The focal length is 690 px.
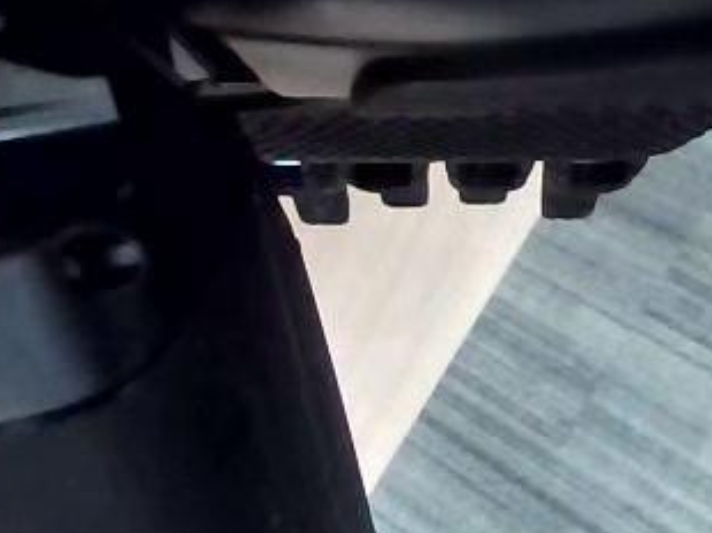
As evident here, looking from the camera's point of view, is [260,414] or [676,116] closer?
[260,414]

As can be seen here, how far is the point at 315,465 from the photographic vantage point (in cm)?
5.9

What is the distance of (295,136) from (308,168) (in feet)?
0.091

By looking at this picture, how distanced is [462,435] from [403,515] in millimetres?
94

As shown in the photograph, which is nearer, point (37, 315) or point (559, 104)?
point (37, 315)

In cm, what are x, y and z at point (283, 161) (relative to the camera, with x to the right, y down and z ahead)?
(-0.9, -1.3, 8.8)

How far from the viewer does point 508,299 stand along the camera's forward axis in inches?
24.79

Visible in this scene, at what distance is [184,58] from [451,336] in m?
0.583

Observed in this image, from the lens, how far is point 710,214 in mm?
582

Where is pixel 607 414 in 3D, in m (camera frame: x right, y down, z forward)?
(0.216, 0.128, 0.574)

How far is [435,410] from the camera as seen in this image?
2.066ft

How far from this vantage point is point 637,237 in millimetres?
600

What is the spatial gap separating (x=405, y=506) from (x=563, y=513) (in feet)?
0.470

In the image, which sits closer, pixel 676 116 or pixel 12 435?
pixel 12 435

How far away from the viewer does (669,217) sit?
1.949ft

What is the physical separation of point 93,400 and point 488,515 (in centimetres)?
60.2

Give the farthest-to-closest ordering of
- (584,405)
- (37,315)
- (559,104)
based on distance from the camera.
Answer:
(584,405) → (559,104) → (37,315)

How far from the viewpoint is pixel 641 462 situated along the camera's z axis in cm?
55.5

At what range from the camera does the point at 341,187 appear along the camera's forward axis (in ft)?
0.401

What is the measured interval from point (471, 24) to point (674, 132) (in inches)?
1.55

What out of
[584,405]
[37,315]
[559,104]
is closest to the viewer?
[37,315]

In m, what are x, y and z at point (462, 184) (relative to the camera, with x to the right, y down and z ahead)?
(0.018, -0.013, 0.115)

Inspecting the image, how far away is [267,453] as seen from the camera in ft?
0.172
